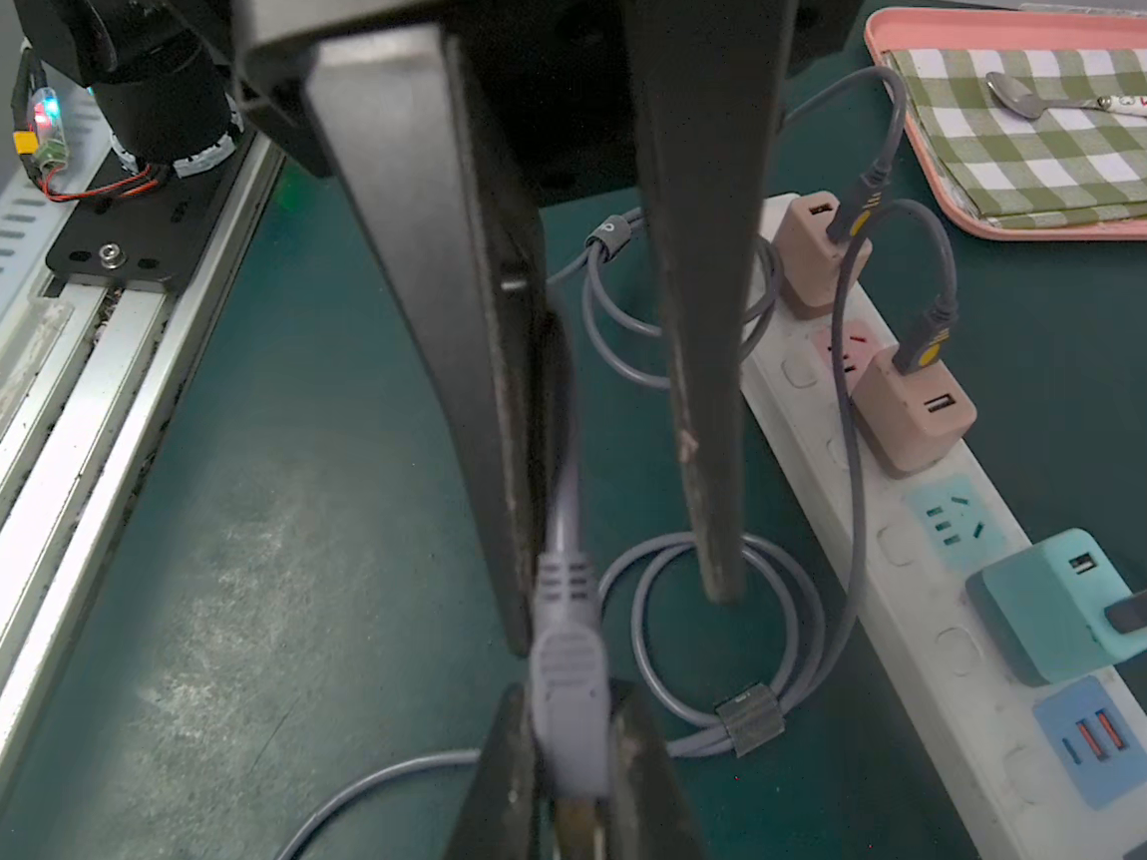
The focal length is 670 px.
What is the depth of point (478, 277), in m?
0.093
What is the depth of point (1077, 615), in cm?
23.4
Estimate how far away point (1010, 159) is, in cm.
47.6
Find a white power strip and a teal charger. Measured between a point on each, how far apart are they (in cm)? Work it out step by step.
White power strip: at (1060, 797), depth ≈ 24.7 cm
Teal charger: at (1040, 594), depth ≈ 24.7 cm
Offset in the image plane ≈ 7.0 cm
Depth offset = 24.7 - 24.7 = 0.0 cm
Total distance = √(offset in the image plane² + depth offset²) = √(7.0² + 0.0²) = 7.0 cm
